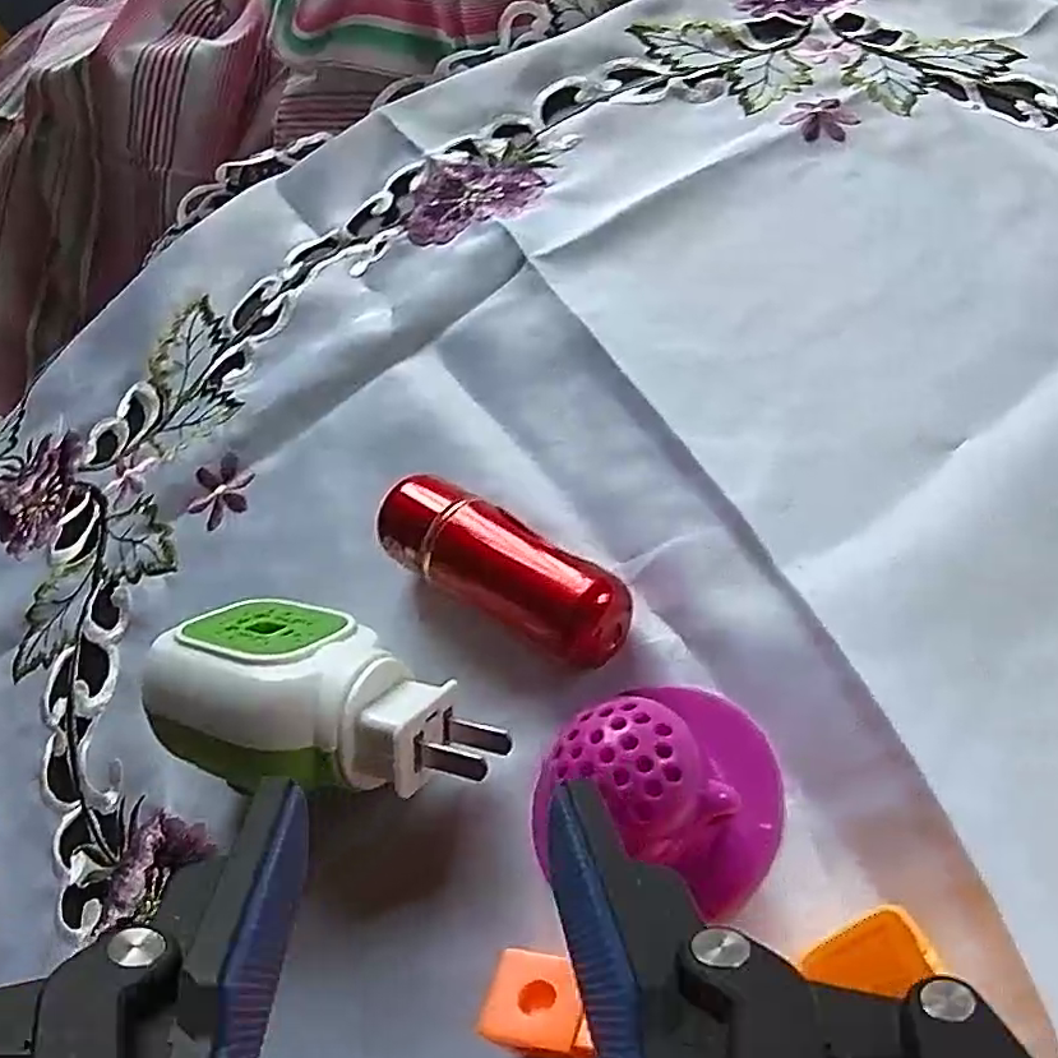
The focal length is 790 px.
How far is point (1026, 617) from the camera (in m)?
0.138
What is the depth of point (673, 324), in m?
0.216
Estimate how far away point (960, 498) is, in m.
0.157
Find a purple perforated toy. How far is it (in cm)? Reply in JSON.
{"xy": [687, 776], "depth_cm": 12.9}
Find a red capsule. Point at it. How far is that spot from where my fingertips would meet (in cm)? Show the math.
Where the fingertips would meet: pixel (431, 805), depth ≈ 12.9 cm
Red capsule: pixel (446, 534), depth ≈ 19.3 cm
Ahead = object depth - fingertip depth = 19.3 - 12.9 = 6.4 cm
Right of the fingertips ≈ 0.4 cm
Down from the fingertips ≈ -5.0 cm
Distance = sqrt(ahead^2 + right^2 + down^2) = sqrt(6.4^2 + 0.4^2 + (-5.0)^2) = 8.1 cm
